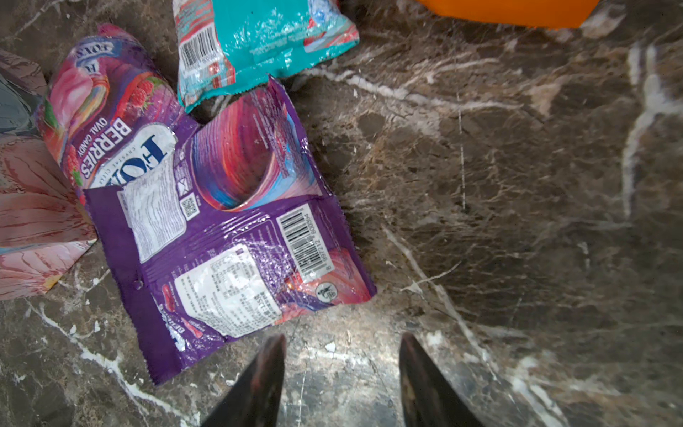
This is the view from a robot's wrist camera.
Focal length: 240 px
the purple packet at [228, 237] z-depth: 13.0 cm
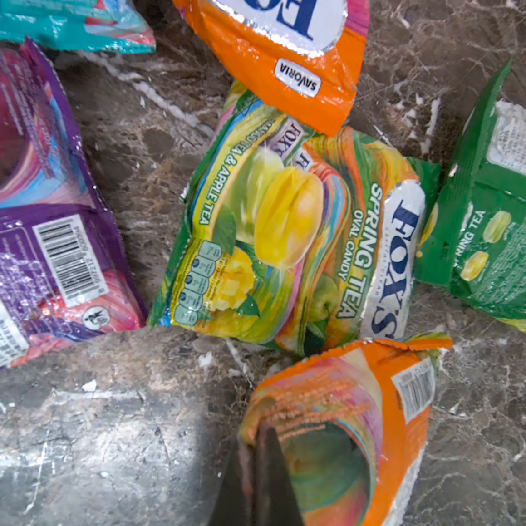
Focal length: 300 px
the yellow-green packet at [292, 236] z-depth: 15.1 cm
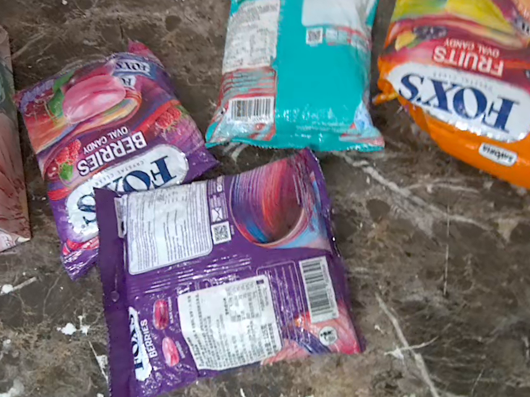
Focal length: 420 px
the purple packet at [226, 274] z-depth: 26.0 cm
